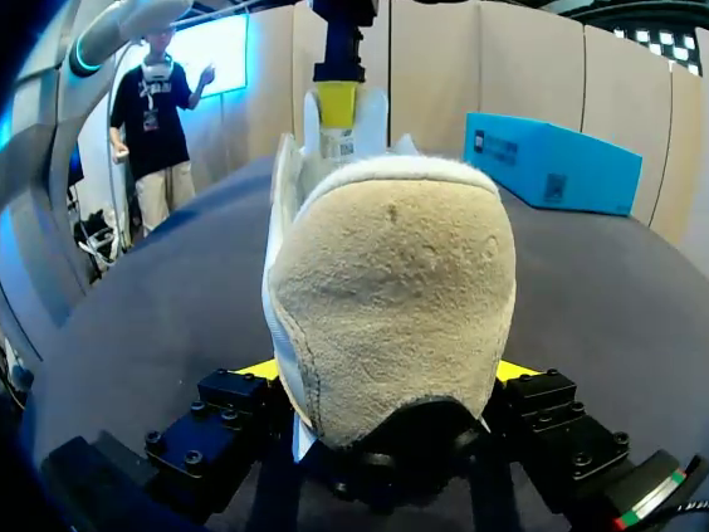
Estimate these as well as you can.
* **distance camera to the surface at (543, 267):** 21.1 centimetres
* **the surface at (482, 128) observed depth:** 49.3 centimetres
* **camera-to-surface at (577, 91) distance:** 103.8 centimetres
* **camera range to the surface at (267, 391):** 8.2 centimetres
* **est. distance the surface at (577, 91) to the surface at (482, 128):** 164.1 centimetres
* **Euclidean the surface at (258, 341)–the surface at (267, 391):** 9.0 centimetres
* **depth to the surface at (332, 135):** 16.3 centimetres
* **sensor-to-surface at (190, 341) distance:** 16.5 centimetres
